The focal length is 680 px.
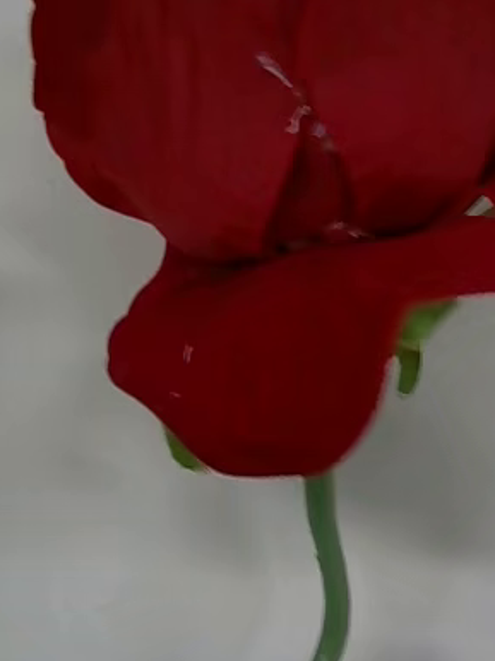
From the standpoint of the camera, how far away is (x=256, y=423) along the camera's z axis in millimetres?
68

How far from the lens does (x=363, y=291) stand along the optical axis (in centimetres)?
6.7

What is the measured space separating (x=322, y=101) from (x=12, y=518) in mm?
111

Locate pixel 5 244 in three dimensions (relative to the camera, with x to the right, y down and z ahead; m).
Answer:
(-0.050, -0.018, 0.144)

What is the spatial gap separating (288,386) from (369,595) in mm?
82

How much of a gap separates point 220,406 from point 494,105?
0.172ft

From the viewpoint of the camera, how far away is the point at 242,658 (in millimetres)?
135

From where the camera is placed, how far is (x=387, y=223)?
84 mm

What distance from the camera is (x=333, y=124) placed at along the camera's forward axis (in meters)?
0.076

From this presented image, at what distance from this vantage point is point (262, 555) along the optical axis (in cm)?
13.4

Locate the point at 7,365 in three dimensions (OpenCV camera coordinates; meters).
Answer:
(-0.050, 0.008, 0.144)

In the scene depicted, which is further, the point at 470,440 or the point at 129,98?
the point at 470,440

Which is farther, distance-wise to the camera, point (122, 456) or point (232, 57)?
point (122, 456)

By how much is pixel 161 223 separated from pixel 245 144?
0.020 meters

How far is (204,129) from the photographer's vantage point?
79 millimetres

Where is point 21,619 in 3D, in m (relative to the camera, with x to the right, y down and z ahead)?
(-0.049, 0.062, 0.143)

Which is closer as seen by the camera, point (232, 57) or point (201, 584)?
point (232, 57)

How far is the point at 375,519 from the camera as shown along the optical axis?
5.15 inches

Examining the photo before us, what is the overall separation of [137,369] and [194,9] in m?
0.041

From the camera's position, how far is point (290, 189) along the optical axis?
0.260 ft

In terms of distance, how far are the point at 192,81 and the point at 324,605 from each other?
102 mm
